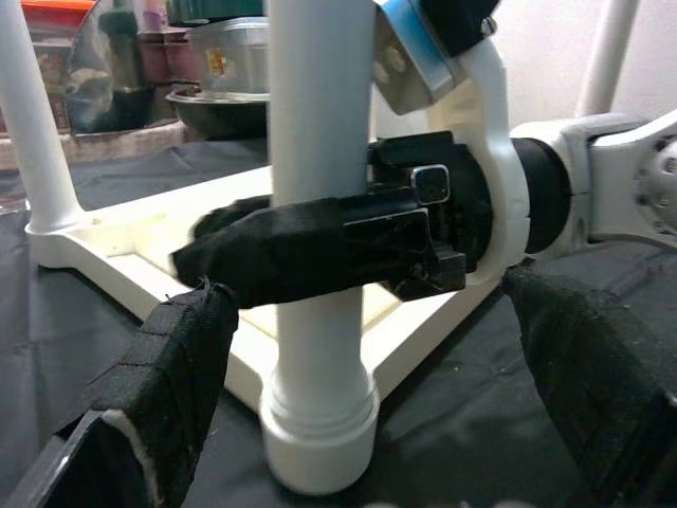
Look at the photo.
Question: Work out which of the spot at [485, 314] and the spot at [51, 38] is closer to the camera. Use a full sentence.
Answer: Comparing how far the spot at [485, 314] and the spot at [51, 38] are from the camera, the nearer is the spot at [485, 314].

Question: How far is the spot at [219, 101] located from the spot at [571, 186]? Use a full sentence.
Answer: In the real scene, the spot at [219, 101] and the spot at [571, 186] are separated by 70 centimetres, point to point.

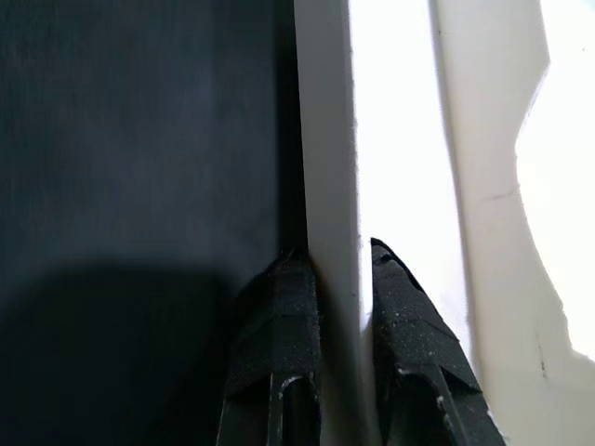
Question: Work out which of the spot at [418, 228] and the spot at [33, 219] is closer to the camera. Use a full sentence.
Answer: Comparing how far the spot at [418, 228] and the spot at [33, 219] are from the camera, the nearer is the spot at [33, 219].

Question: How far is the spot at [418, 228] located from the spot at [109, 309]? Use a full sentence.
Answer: In the real scene, the spot at [418, 228] and the spot at [109, 309] are separated by 11 centimetres, point to point.

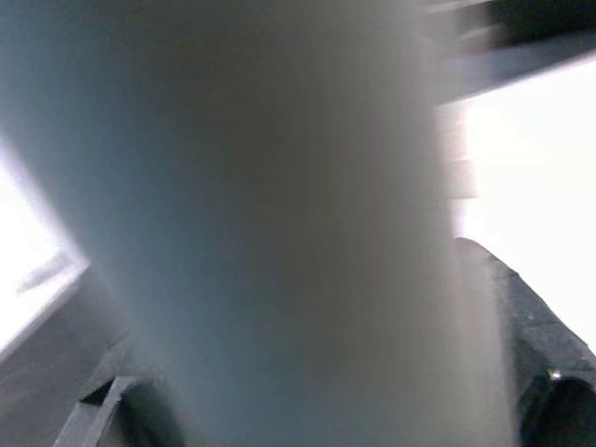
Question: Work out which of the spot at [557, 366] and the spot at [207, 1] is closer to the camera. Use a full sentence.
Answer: Comparing how far the spot at [557, 366] and the spot at [207, 1] are from the camera, the nearer is the spot at [207, 1].

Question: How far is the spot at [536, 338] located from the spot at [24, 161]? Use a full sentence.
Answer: In the real scene, the spot at [536, 338] and the spot at [24, 161] are separated by 9 centimetres, point to point.

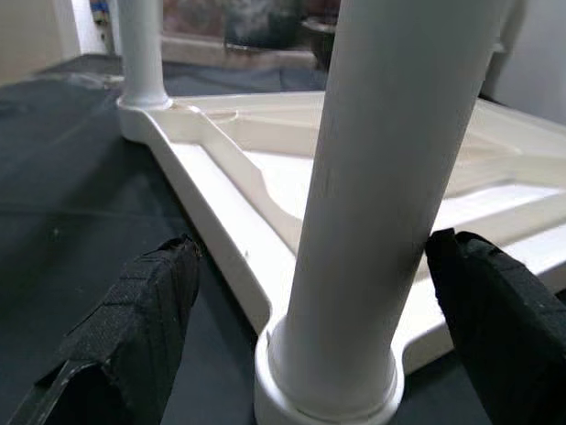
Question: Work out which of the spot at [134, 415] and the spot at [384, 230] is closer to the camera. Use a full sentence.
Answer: Comparing how far the spot at [134, 415] and the spot at [384, 230] are from the camera, the nearer is the spot at [134, 415].

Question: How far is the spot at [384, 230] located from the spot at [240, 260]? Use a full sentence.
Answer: In the real scene, the spot at [384, 230] and the spot at [240, 260] are separated by 11 centimetres, point to point.

